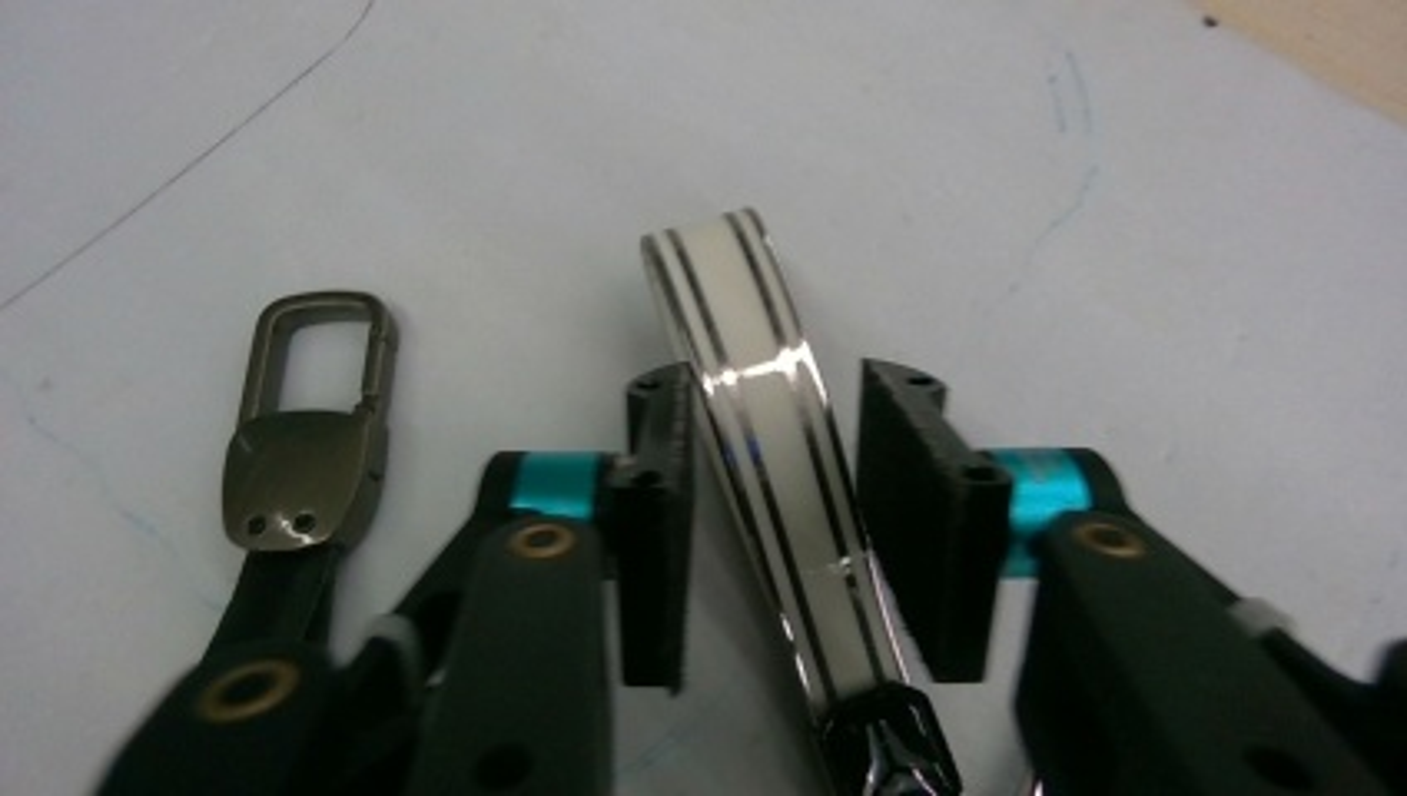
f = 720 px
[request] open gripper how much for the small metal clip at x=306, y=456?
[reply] 2.2cm
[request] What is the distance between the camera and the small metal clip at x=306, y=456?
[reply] 10.3cm
